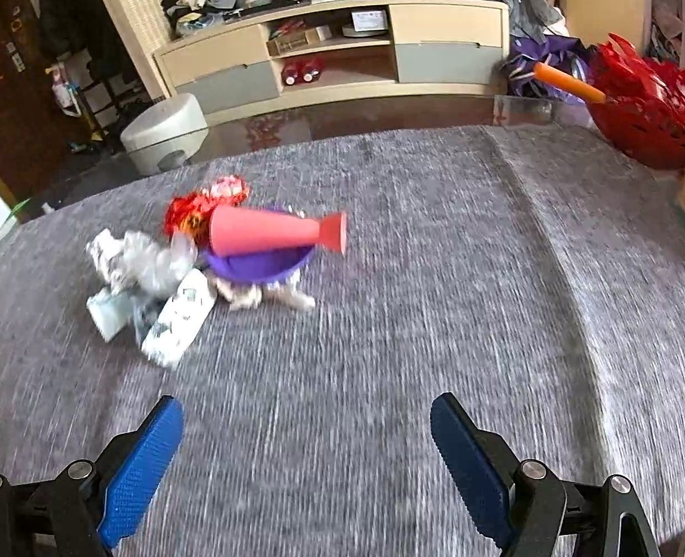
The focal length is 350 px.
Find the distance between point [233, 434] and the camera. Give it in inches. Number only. 6.7
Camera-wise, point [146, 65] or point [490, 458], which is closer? point [490, 458]
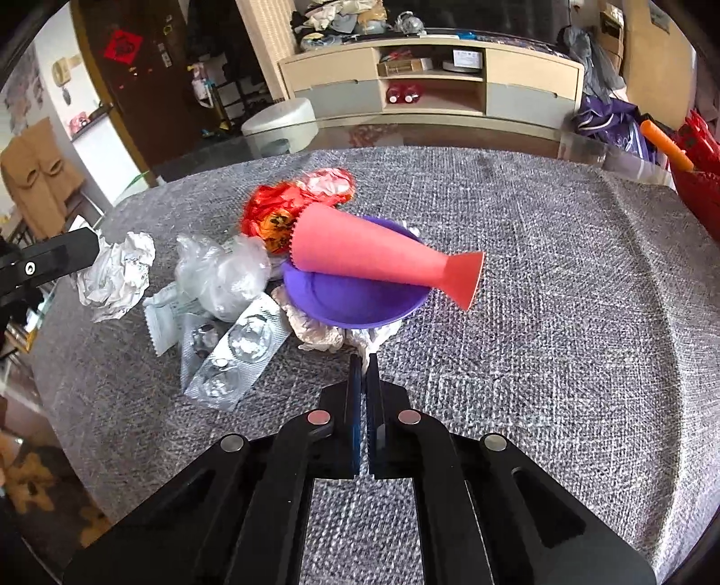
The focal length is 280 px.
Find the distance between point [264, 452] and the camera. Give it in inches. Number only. 2.7
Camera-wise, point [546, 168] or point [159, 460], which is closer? point [159, 460]
